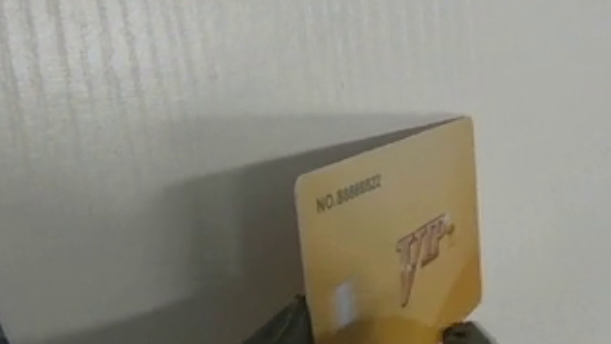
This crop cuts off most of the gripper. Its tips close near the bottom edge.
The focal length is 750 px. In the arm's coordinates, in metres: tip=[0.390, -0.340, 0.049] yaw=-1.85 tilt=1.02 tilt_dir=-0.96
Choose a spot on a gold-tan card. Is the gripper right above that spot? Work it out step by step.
Gold-tan card: at (390, 245)
Where the gripper would land: (351, 333)
Error right in the picture ≈ 0.014 m
Error up in the picture ≈ 0.016 m
Picture right, in the arm's axes = (cos(yaw), sin(yaw)) = (cos(-1.85), sin(-1.85)) = (-0.276, -0.961)
Picture up, in the arm's axes = (-sin(yaw), cos(yaw)) = (0.961, -0.276)
Move = error right × picture right + error up × picture up = 0.014 × (-0.276, -0.961) + 0.016 × (0.961, -0.276) = (0.012, -0.018) m
New position = tip + move = (0.390, -0.340) + (0.012, -0.018) = (0.402, -0.358) m
Distance to move = √(0.012² + (-0.018)²) = 0.022 m
Lined up (within 0.02 m)? 0.022 ≥ 0.02, so no
